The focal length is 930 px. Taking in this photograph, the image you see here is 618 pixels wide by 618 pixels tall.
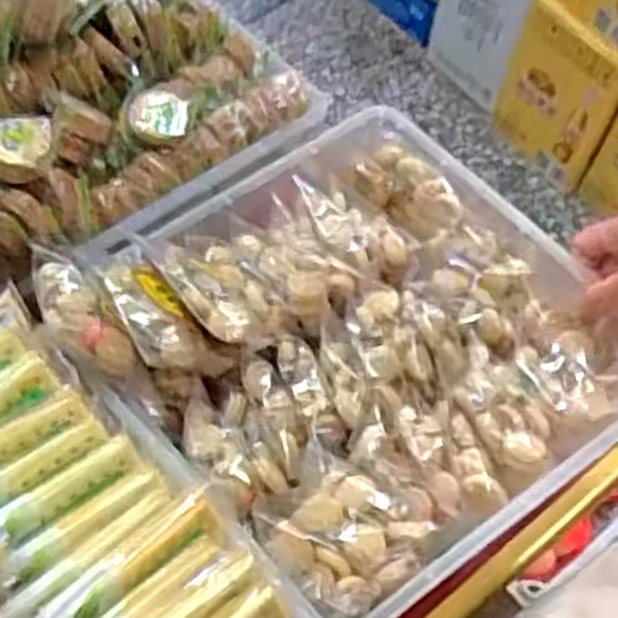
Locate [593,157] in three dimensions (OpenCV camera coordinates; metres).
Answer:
(0.528, -0.277, 1.852)

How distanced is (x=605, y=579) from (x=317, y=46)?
6.215ft

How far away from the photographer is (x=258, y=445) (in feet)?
1.838

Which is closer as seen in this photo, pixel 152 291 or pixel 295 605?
pixel 295 605

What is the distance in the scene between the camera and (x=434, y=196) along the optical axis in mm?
676

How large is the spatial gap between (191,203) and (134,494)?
0.245 metres

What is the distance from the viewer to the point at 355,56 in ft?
7.106

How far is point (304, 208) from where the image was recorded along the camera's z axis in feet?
2.154

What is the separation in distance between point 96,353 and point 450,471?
22.2cm

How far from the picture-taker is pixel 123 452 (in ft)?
1.584

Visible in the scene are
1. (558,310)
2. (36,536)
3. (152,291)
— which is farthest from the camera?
(558,310)

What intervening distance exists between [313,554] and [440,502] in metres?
0.083

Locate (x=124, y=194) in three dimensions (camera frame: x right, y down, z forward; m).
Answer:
(-0.126, -0.076, 0.635)

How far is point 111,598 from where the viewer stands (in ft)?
1.427

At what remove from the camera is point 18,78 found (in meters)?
0.654

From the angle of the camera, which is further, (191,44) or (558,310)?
(191,44)

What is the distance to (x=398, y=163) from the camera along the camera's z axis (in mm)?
685

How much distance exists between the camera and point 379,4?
7.401 feet

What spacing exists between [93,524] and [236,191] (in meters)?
0.277

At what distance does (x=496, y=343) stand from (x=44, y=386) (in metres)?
0.300

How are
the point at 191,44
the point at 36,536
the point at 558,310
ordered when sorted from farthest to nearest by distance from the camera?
1. the point at 191,44
2. the point at 558,310
3. the point at 36,536

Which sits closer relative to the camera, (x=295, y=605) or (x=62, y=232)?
(x=295, y=605)

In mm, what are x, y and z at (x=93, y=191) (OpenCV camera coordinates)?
(-149, -79, 639)
